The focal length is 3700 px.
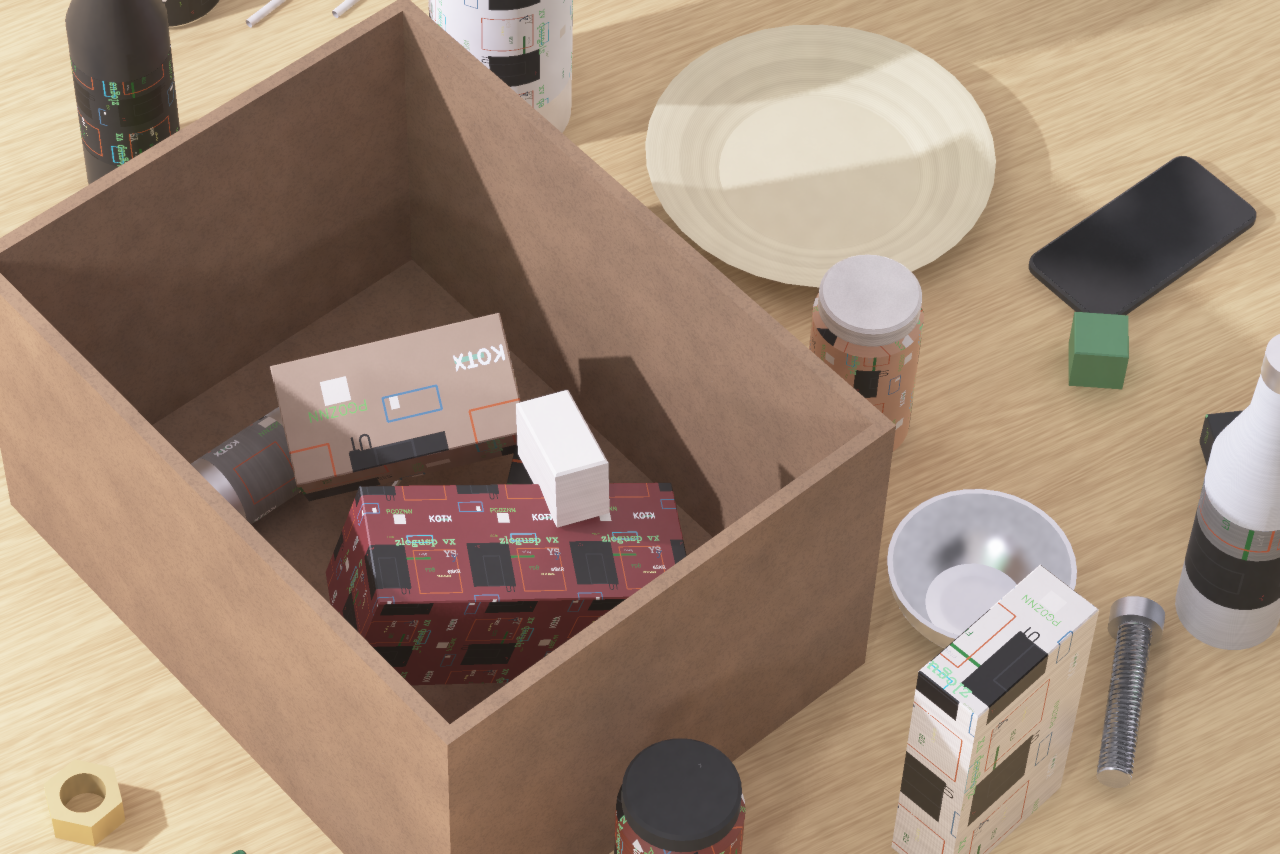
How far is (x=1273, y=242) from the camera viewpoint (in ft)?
7.479

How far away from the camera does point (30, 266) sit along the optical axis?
1989 millimetres

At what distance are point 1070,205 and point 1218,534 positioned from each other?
1.112 feet

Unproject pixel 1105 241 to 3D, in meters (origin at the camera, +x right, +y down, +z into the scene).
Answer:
(0.285, -0.114, 2.266)

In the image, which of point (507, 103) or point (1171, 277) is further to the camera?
point (1171, 277)

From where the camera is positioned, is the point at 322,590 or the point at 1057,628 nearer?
the point at 1057,628

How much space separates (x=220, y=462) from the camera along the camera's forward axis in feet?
6.868

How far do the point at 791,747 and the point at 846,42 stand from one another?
519 mm

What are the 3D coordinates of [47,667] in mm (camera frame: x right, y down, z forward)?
(-331, 134, 2067)

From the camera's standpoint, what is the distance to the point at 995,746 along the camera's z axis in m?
1.905

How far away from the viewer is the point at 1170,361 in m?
2.220

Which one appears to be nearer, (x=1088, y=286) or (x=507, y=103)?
(x=507, y=103)

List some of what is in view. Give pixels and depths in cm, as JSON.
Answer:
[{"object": "jar", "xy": [680, 801], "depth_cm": 185.2}, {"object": "block", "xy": [563, 458], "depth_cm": 191.8}]

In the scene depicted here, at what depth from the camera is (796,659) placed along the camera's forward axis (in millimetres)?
2012

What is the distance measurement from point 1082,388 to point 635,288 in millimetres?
320

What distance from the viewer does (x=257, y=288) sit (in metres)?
2.154

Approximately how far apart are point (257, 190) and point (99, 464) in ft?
0.686

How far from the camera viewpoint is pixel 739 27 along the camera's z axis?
237.9 cm
